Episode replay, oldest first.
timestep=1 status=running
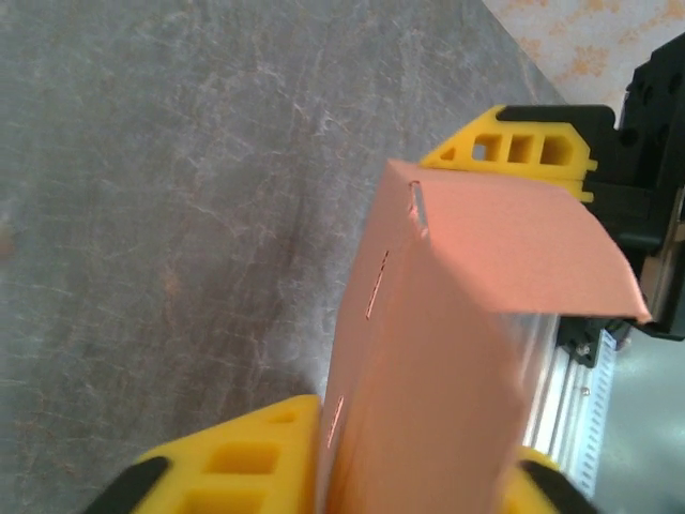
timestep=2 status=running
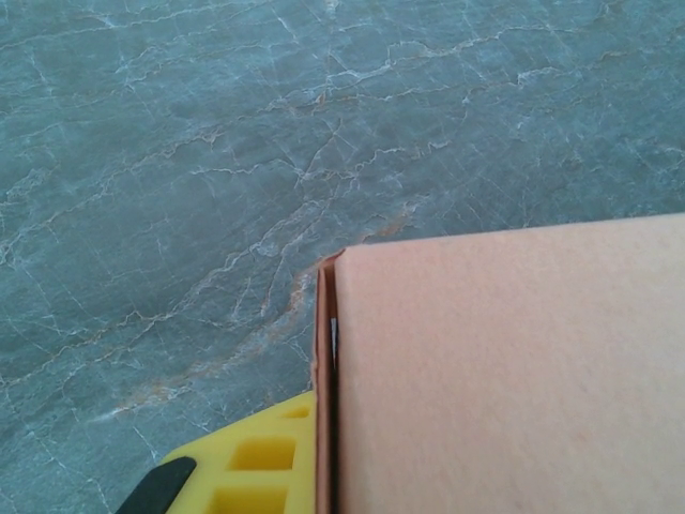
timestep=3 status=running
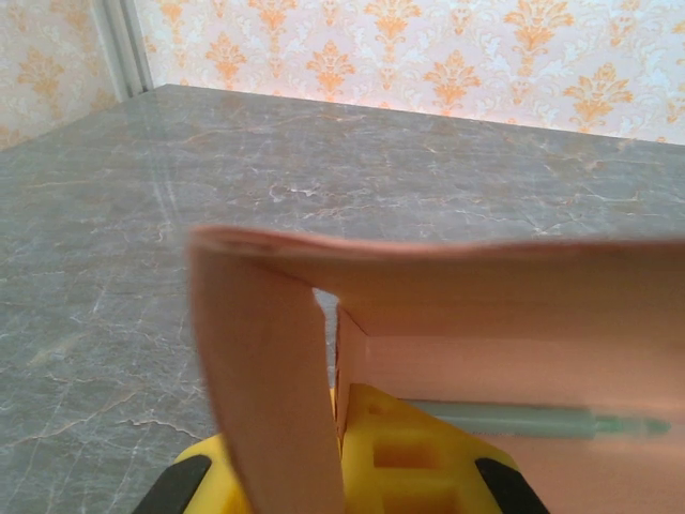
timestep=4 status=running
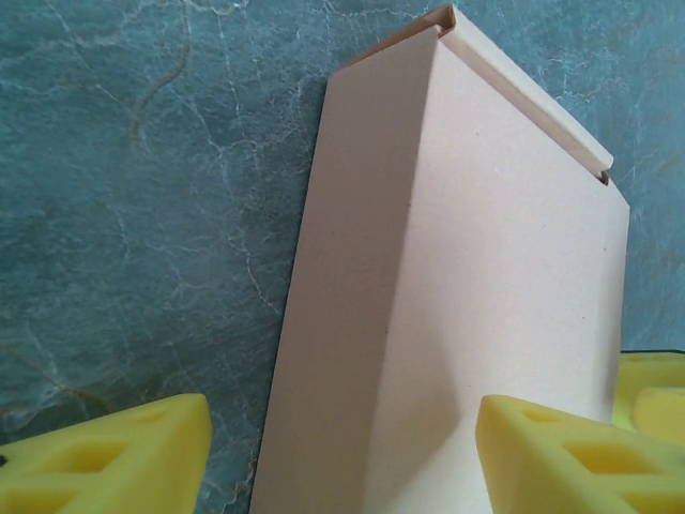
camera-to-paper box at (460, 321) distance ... 3.9 inches
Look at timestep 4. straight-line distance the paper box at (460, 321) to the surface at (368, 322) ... 1.0 inches
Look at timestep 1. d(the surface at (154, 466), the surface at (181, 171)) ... 11.4 inches
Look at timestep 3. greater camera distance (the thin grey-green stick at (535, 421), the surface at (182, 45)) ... the surface at (182, 45)
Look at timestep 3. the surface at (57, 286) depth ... 9.3 inches
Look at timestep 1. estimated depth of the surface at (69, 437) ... 9.9 inches
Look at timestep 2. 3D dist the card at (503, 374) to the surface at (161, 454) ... 6.5 inches
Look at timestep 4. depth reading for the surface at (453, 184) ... 3.8 inches
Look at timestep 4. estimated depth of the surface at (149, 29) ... 3.6 inches
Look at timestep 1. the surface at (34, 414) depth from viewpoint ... 9.7 inches
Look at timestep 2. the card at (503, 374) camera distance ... 1.9 inches
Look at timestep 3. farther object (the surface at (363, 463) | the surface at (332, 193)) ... the surface at (332, 193)
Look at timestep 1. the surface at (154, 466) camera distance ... 2.4 inches
